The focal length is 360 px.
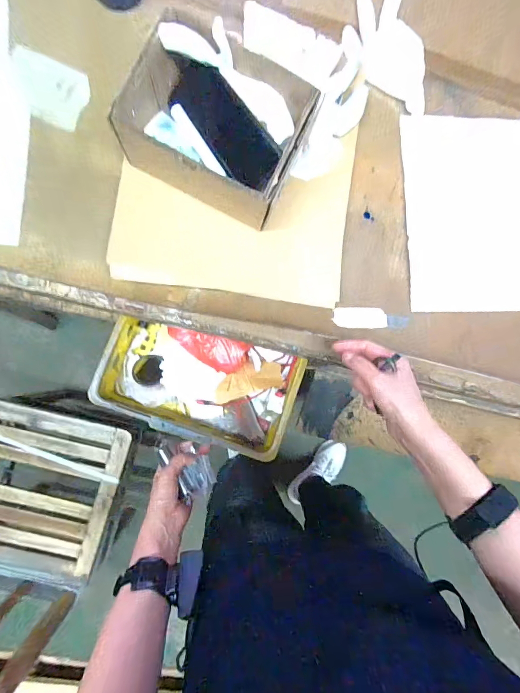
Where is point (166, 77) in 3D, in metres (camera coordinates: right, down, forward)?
(-0.115, -0.331, 0.442)

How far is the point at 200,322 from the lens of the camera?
19.57 inches

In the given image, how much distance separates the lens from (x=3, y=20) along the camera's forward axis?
19.52 inches

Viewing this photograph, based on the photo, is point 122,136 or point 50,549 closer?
point 122,136

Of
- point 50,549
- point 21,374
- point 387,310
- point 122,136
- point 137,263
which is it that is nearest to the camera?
point 122,136

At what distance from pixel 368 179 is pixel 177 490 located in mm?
543

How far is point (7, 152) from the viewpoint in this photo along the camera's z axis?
0.482 metres

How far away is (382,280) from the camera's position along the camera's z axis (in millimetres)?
530

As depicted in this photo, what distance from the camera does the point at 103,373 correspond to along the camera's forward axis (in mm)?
604

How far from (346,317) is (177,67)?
0.379 meters

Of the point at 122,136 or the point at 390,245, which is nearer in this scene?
the point at 122,136

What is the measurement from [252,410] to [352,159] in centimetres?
43.9

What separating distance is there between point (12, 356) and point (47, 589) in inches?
32.40

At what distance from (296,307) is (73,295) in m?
0.305

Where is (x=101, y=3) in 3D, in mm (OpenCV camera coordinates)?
(-225, -486, 510)

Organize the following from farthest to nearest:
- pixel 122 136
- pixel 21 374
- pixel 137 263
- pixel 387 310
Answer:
pixel 21 374 → pixel 387 310 → pixel 137 263 → pixel 122 136

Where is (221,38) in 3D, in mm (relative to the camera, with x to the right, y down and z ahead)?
(-43, -339, 396)

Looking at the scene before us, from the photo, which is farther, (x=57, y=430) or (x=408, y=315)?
(x=57, y=430)

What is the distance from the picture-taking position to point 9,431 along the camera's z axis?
83.0cm

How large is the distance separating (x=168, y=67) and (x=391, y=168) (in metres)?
0.332

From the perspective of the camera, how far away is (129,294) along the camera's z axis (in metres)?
0.485

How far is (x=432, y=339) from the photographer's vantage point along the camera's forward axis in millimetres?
531

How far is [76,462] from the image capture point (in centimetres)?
84.4
